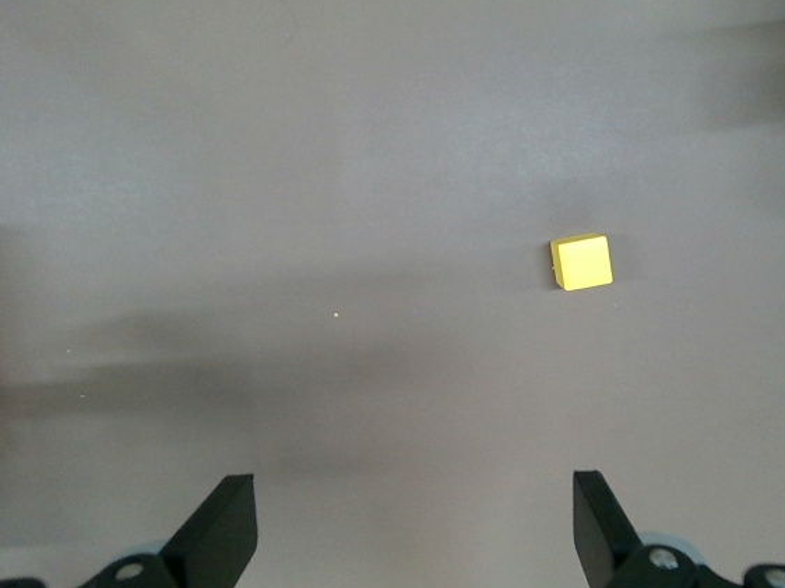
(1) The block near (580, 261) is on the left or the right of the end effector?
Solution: Right.
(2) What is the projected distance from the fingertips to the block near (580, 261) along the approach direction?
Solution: Approx. 391 millimeters.
